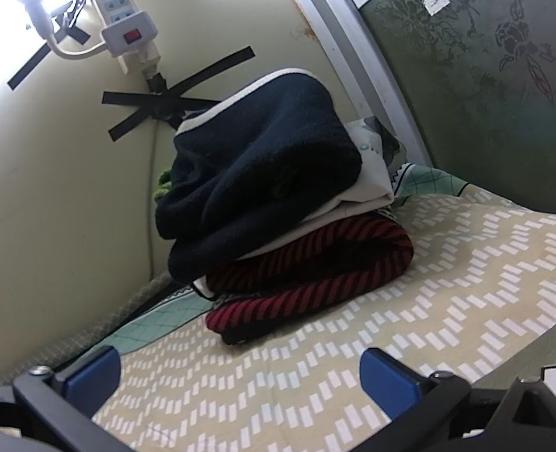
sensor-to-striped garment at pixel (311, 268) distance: 0.294 metres
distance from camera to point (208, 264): 0.300 metres
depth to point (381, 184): 0.262 metres
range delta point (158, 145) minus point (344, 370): 0.309 metres
